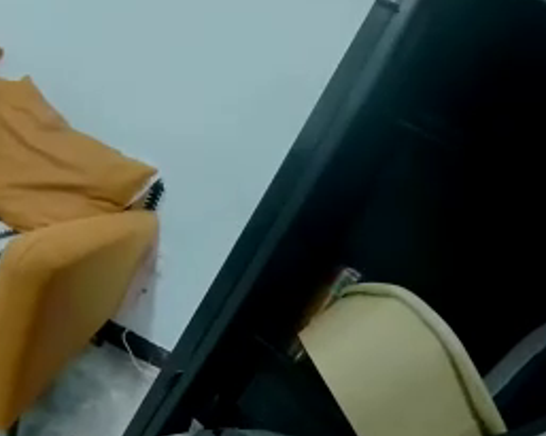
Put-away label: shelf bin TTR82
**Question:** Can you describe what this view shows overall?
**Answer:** The view is tilted, with a dark, open cabinet or shelf-like structure on the right holding a pale yellow-beige item with a curved, piped edge. On the left, orange-brown fabric is draped over or next to a similarly coloured padded shape, in front of a pale wall. A bit of grey floor shows at the lower left.

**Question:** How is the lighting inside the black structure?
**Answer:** Very dark, with little detail visible.

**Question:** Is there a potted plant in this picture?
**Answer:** No, none is visible.

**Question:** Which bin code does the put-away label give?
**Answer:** TTR82

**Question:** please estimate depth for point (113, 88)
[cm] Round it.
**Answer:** 94 cm

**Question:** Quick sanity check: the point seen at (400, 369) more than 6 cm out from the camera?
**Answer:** yes

